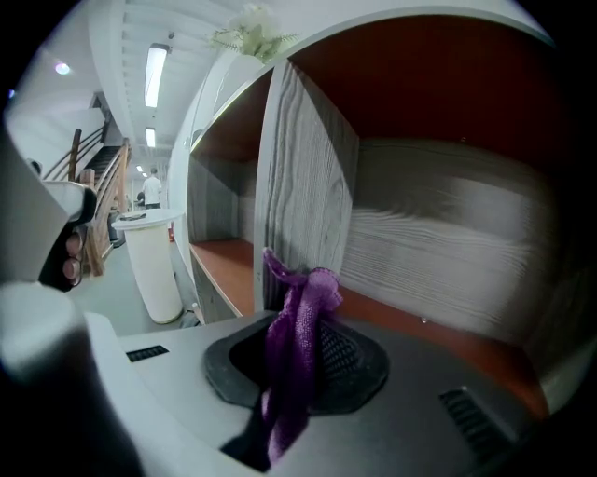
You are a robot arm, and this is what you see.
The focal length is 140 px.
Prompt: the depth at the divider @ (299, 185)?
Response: ~3.5 inches

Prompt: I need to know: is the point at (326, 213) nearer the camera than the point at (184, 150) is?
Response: yes

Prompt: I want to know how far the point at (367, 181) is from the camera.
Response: ~6.4 inches

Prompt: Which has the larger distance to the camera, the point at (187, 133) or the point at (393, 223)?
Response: the point at (187, 133)

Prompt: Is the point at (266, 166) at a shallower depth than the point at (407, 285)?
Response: yes

